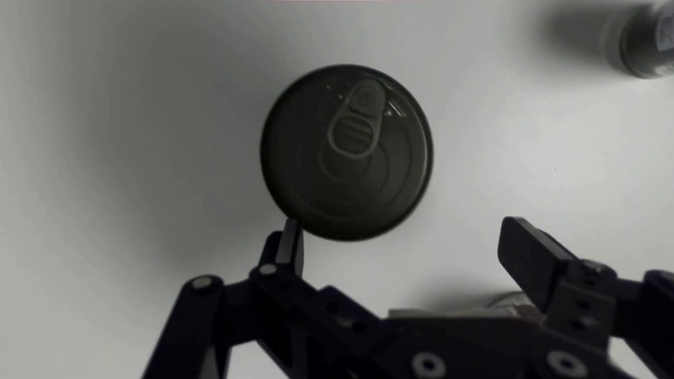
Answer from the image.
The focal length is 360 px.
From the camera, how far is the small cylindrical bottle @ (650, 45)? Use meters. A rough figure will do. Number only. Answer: 0.20
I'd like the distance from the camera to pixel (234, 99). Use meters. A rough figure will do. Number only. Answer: 0.26
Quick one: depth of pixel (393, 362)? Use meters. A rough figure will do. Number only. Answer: 0.07
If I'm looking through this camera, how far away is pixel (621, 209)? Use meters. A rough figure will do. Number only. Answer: 0.24
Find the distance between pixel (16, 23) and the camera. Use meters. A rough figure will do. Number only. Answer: 0.28
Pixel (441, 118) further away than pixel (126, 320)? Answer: No.
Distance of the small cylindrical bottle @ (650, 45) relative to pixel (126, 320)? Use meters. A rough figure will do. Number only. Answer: 0.42
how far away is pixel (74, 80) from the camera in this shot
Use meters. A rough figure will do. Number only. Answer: 0.28
